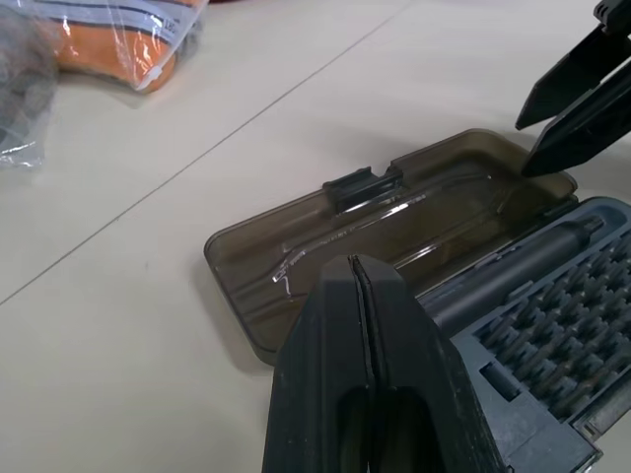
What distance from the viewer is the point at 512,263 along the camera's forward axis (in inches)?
6.73

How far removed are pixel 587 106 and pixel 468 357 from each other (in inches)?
5.26

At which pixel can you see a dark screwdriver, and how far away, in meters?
(513,271), 0.168 meters

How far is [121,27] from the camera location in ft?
1.047

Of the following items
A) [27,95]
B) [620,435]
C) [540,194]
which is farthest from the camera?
[27,95]

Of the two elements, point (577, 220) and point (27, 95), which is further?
point (27, 95)

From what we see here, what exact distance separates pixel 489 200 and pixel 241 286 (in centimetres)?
14.2

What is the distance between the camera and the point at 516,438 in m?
0.125

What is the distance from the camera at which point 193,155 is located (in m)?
0.267

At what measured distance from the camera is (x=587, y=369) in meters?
0.140

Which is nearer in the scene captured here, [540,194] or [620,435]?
[620,435]

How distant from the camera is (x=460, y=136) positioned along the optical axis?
256 millimetres

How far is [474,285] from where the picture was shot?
16.3 cm

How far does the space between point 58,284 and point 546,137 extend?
258mm

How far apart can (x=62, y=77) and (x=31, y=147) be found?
122 millimetres

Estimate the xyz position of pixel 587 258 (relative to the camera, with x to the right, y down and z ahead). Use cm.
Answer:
(12.3, 0.9, 17.4)

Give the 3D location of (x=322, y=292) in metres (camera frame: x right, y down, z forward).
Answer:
(0.001, 0.010, 0.074)

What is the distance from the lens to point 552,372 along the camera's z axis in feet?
0.458
